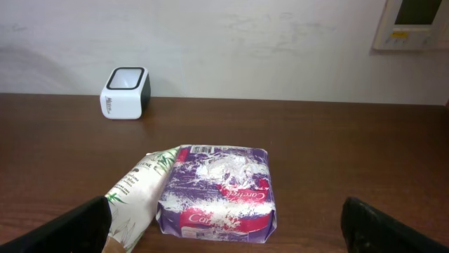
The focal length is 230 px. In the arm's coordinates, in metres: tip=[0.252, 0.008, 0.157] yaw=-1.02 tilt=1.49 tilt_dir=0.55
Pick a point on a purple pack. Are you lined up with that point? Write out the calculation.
Purple pack: at (215, 204)
Where the gripper would land if lowered vertically: below the picture
Gap right in the picture ≈ -0.007 m
Gap up in the picture ≈ 0.104 m
Picture right, in the arm's axes = (cos(yaw), sin(yaw)) = (cos(-1.02), sin(-1.02)) = (0.523, -0.852)
Picture up, in the arm's axes = (-sin(yaw), cos(yaw)) = (0.852, 0.523)
Move = gap right · picture right + gap up · picture up = -0.007 · (0.523, -0.852) + 0.104 · (0.852, 0.523) = (0.085, 0.060) m
New position = tip + move = (0.252, 0.008) + (0.085, 0.060) = (0.337, 0.068) m
Distance to move = √(0.085² + 0.060²) = 0.104 m
Lined up (within 0.02 m)? 0.104 ≥ 0.02, so no
